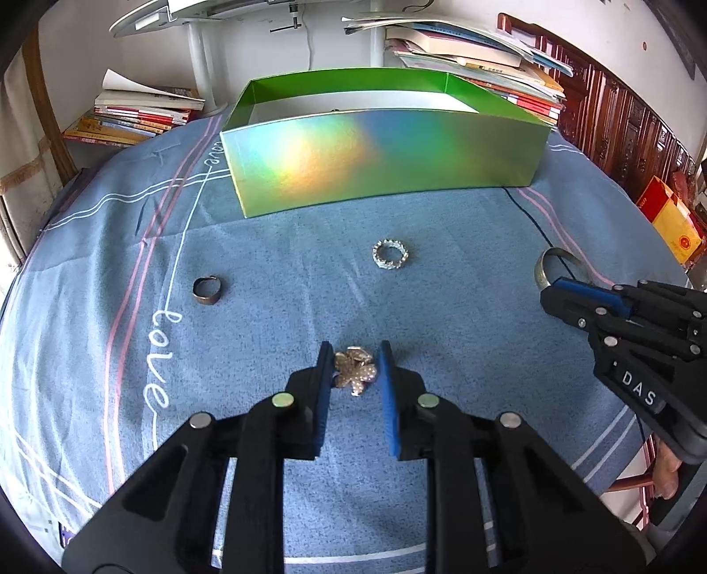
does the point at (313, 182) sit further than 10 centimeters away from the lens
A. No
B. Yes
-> B
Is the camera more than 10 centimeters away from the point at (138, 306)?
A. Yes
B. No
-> A
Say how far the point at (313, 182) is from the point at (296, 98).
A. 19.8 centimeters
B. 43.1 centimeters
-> A
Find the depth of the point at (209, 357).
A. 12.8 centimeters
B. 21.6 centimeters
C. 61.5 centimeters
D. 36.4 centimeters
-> A
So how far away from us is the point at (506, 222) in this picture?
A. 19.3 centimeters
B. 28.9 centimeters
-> A
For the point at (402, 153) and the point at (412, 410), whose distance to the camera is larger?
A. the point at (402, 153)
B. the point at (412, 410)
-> A
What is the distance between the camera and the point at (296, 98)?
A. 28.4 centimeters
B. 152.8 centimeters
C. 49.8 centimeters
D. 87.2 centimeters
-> A
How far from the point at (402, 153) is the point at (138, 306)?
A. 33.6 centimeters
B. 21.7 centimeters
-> B
